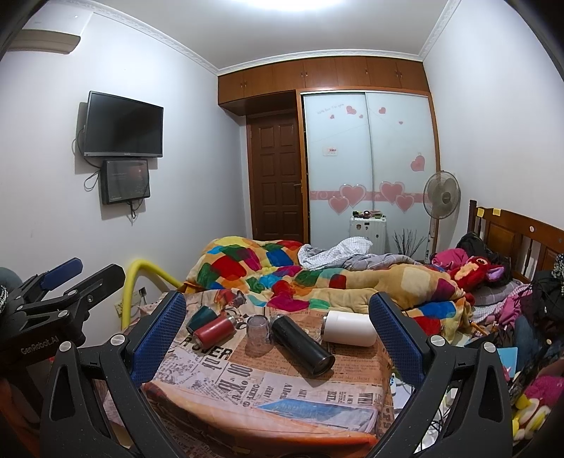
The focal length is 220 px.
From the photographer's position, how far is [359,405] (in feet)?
1.016

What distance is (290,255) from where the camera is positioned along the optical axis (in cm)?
133.4

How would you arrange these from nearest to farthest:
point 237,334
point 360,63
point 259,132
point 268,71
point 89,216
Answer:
point 237,334
point 89,216
point 360,63
point 268,71
point 259,132

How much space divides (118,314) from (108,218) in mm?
676

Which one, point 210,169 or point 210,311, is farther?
point 210,169

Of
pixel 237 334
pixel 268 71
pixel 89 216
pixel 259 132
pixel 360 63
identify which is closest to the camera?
pixel 237 334

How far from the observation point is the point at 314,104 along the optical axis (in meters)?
2.107

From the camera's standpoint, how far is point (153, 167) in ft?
5.018

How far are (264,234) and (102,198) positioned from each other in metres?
2.455

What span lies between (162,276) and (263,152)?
2.241m

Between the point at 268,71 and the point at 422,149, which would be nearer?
the point at 422,149

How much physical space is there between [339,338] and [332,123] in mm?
2241

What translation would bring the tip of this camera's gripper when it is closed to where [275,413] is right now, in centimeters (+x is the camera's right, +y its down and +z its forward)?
(-0.1, 32.0, 19.2)

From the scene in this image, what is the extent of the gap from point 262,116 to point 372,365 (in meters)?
3.253

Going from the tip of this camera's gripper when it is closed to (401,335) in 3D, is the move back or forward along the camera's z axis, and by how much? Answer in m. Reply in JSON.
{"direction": "back", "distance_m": 0.056}

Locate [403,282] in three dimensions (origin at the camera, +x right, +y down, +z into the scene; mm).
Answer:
(506, 195, 736)

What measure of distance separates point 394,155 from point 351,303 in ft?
6.193

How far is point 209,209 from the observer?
2.407 meters

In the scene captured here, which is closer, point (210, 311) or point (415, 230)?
point (210, 311)

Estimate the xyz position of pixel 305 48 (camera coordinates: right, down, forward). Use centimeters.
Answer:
(33.8, -208.6, 178.4)

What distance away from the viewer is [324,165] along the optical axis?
2.257 meters

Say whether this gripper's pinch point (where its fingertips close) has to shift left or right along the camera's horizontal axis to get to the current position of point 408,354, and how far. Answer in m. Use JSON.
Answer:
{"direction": "right", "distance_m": 0.052}

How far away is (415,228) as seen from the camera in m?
2.040

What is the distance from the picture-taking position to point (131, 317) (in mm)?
1275

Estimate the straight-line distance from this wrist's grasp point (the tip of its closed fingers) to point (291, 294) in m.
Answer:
0.832

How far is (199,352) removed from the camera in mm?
503

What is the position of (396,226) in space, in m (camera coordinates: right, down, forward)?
(1.324, -0.079, 2.115)
